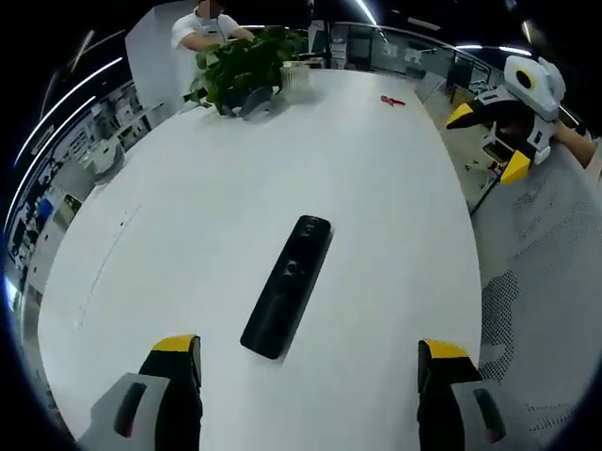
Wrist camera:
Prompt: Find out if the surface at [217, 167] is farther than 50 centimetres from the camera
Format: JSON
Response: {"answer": false}

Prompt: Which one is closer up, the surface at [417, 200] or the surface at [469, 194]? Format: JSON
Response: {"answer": "surface at [417, 200]"}

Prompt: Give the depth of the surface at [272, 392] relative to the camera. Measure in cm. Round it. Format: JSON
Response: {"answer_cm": 13}

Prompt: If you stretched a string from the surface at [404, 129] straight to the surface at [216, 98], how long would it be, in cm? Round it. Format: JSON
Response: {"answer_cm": 52}

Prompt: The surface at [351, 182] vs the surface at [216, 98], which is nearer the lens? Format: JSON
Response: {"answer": "surface at [351, 182]"}

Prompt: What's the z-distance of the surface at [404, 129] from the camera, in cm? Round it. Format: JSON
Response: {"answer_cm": 38}

